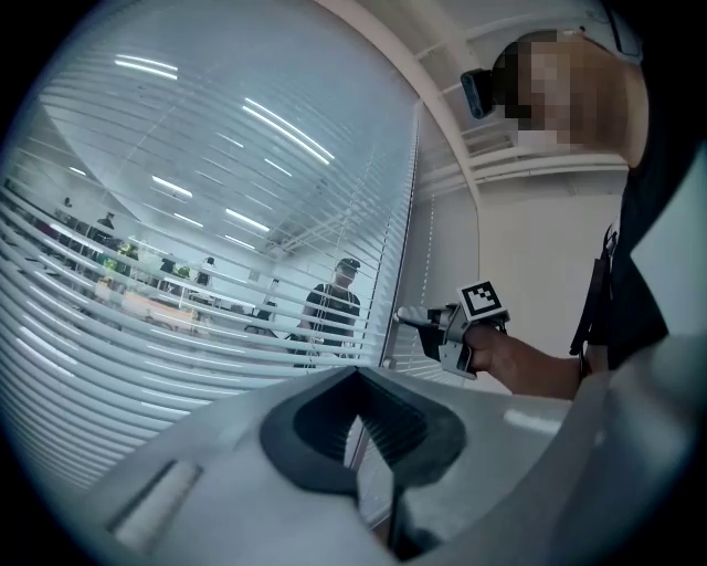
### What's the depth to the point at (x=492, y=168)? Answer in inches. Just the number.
48.5

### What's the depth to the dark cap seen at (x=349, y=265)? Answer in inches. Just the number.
12.5

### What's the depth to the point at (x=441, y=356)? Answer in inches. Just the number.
9.8

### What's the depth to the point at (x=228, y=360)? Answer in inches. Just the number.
6.9

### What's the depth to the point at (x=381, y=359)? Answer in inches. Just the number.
14.3

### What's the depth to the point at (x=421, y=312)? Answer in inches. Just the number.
11.9

